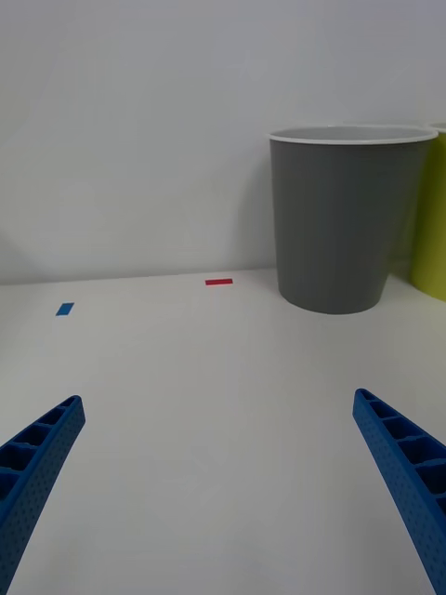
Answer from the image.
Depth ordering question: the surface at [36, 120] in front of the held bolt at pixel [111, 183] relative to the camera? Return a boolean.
I can't see the held bolt here.
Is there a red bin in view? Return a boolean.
false
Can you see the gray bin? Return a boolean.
true
